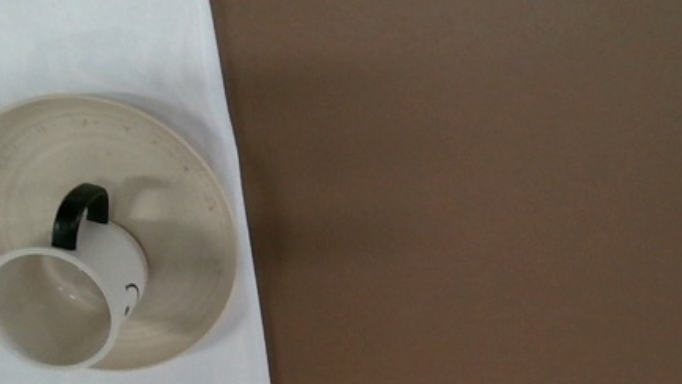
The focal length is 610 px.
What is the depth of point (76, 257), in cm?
41.1
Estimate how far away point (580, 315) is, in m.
0.52
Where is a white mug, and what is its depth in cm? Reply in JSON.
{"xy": [55, 302], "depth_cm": 50.4}
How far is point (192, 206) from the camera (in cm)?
47.8
